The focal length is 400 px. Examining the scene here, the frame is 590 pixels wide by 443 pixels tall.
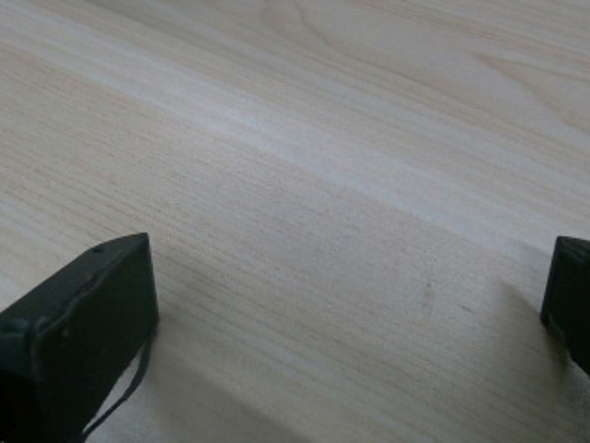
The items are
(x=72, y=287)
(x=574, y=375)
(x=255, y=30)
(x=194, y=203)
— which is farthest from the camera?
(x=255, y=30)

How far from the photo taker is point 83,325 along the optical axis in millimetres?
62

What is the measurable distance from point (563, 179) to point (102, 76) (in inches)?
5.87

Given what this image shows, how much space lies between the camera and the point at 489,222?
0.107 m

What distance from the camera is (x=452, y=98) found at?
0.418ft

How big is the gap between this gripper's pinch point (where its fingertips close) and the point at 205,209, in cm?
4.0

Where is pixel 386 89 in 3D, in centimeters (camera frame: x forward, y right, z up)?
(13.0, 3.0, 4.3)

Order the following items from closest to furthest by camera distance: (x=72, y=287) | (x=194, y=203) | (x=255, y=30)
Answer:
(x=72, y=287) → (x=194, y=203) → (x=255, y=30)

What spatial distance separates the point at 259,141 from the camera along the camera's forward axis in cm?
12.2

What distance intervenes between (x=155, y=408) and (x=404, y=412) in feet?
0.180

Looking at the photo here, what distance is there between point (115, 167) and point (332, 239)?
6.7cm

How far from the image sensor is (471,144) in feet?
0.390

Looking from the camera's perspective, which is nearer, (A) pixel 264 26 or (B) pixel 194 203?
(B) pixel 194 203

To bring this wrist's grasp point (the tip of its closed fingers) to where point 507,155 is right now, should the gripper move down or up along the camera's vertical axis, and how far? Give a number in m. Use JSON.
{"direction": "up", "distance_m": 0.026}

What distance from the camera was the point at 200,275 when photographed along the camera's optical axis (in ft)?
0.338

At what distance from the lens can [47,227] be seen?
112 mm

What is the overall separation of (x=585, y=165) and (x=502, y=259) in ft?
0.142

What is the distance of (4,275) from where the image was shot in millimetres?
106

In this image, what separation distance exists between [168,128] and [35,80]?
53 millimetres

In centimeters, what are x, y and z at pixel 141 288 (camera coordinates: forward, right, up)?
(7.9, -3.0, -1.3)

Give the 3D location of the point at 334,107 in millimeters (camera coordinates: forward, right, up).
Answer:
(127, 13, 36)

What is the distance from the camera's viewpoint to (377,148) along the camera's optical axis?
0.119 m

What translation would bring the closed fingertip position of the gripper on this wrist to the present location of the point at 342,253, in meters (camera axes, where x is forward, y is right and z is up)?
(-0.008, -0.002, -0.002)

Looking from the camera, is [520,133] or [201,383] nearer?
[201,383]

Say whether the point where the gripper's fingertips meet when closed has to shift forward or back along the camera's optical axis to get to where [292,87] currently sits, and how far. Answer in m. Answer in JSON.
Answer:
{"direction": "forward", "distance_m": 0.020}

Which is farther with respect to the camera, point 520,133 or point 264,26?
point 264,26

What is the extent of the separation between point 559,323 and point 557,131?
66 millimetres
